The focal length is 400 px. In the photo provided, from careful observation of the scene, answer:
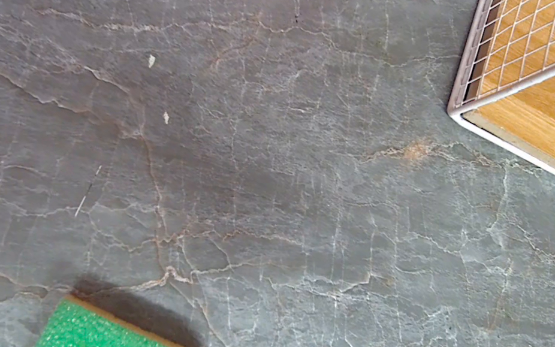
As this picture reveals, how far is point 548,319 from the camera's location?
9.89 inches

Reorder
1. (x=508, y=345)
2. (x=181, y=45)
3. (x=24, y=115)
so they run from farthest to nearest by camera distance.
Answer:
1. (x=508, y=345)
2. (x=181, y=45)
3. (x=24, y=115)

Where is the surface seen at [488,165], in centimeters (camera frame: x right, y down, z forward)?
(12.7, -0.4, 25.6)

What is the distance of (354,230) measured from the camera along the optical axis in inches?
8.86

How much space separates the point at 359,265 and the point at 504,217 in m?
0.099

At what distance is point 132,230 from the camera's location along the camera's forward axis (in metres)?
0.192

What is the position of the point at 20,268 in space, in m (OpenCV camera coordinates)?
(-0.117, 0.040, 0.176)

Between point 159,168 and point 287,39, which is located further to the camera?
point 287,39

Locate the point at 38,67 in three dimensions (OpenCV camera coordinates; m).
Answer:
(-0.118, -0.049, 0.191)

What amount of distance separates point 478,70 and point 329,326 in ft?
0.545

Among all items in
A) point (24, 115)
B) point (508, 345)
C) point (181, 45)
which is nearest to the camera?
point (24, 115)

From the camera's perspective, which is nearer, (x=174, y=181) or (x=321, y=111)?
(x=174, y=181)

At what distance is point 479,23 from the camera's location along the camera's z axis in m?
0.265

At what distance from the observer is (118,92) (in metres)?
0.200

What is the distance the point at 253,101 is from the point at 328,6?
0.074m

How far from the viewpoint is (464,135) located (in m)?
0.255

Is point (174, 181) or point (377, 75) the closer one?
point (174, 181)

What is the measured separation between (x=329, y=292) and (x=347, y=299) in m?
0.010

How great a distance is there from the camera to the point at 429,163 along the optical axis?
0.245m

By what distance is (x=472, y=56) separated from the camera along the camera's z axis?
0.843 feet

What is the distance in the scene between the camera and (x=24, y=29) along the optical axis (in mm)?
192

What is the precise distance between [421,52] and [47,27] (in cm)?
21.2

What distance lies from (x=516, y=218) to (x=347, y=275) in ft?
0.380
